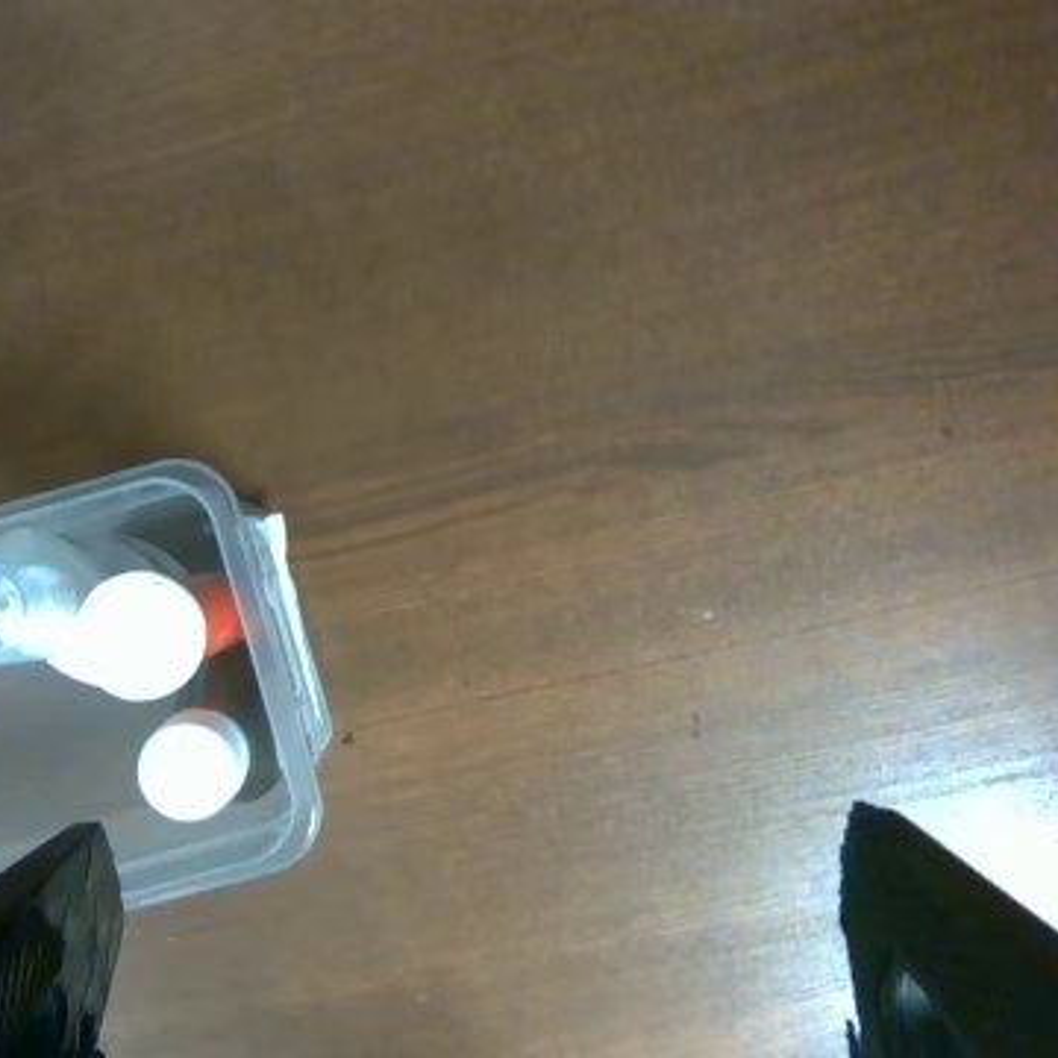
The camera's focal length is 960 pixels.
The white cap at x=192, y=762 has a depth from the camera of 28.1 cm.
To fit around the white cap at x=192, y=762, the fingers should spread 3.4 cm.
